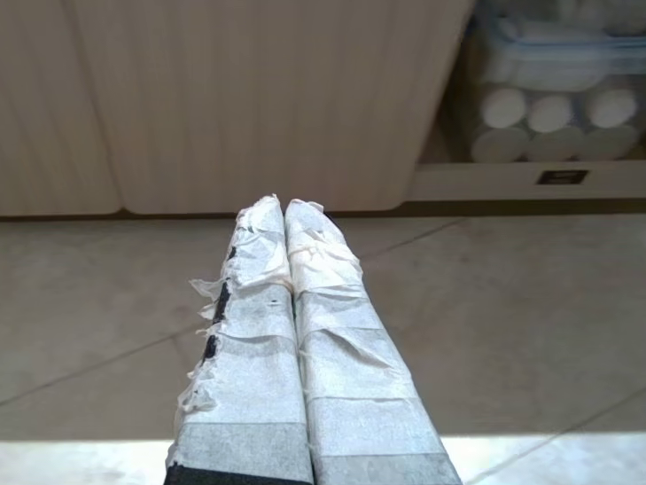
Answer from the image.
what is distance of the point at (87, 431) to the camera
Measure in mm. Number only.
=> 699
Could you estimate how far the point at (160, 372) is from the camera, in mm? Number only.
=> 758
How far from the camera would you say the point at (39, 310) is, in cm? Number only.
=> 78.9
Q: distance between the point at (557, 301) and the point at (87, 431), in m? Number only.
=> 0.690
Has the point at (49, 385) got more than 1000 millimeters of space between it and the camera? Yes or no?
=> no
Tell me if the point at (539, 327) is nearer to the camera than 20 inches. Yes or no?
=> no
